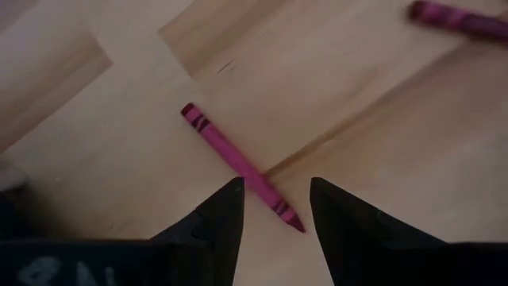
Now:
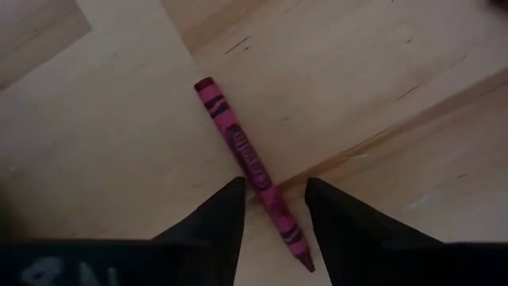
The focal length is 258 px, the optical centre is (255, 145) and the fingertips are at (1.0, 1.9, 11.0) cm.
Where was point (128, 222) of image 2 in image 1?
[147, 213]
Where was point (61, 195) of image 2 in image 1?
[95, 196]
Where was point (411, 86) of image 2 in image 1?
[358, 86]
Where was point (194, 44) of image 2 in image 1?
[193, 69]
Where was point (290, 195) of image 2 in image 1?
[275, 179]
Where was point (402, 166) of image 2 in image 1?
[357, 149]
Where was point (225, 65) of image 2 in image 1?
[218, 82]
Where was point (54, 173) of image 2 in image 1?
[88, 179]
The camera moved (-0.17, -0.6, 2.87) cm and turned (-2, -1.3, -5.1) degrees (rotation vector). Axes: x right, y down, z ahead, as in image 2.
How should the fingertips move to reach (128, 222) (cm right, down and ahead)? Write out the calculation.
Match in image 1: (147, 213)
Lens distortion: small
Corrected for the turn = (147, 213) rotated by (2, 1.3, 5.1) degrees = (150, 193)
Parallax in y = 193 − 222 = -29 px
Pixels from centre = 193 − 145 = 48 px
Depth = (focal length × move down − pixels from centre × move ahead) / parallax = (258 × (-0.6) − 48 × 2.87) / (-29) = (-154.8 − 137.76) / (-29) = -292.56 / (-29) = 10.1 cm
Right of the camera = (x − centre x) × depth / focal length = (128 − 255) × 10.1 / 258 = -5.0 cm
Down from the camera = (y − centre y) × depth / focal length = (222 − 145) × 10.1 / 258 = 3.0 cm
From the fingertips = (right, down, depth) − fingertips = (-5.0, 3.0, 10.1) − (1.0, 1.9, 11.0) = (-6.0, 1.1, -0.9) cm
Would closing now pinch that exact spot? no
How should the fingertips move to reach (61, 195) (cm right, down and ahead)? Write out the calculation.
Match in image 1: (95, 196)
Lens distortion: small
Corrected for the turn = (95, 196) rotated by (2, 1.3, 5.1) degrees = (100, 172)
Parallax in x = 100 − 61 = 39 px
Pixels from centre = 100 − 255 = -155 px
Depth = (focal length × move right − pixels from centre × move ahead) / parallax = (258 × (-0.17) − (-155) × 2.87) / 39 = (-43.86 − (-444.85)) / 39 = 400.99 / 39 = 10.3 cm
Right of the camera ≈ -7.9 cm
Down from the camera ≈ 2.0 cm
From the fingertips = (right, down, depth) − fingertips = (-7.9, 2.0, 10.3) − (1.0, 1.9, 11.0) = (-8.9, 0.1, -0.7) cm
Would closing now pinch that exact spot? no
